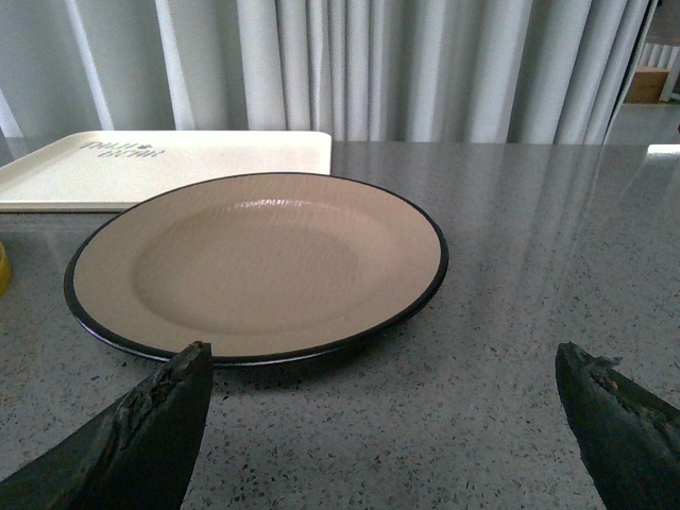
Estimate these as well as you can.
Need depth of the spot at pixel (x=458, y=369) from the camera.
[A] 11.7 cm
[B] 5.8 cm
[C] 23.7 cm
[C] 23.7 cm
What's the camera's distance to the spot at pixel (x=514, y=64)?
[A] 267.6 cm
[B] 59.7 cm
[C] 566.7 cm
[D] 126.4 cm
[B] 59.7 cm
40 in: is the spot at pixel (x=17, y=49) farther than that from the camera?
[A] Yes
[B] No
[B] No
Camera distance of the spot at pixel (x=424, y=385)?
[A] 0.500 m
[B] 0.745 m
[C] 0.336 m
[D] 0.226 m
[D] 0.226 m
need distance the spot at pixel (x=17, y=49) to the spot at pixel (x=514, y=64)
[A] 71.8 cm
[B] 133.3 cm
[A] 71.8 cm
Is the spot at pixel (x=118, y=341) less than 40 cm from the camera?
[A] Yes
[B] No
[A] Yes
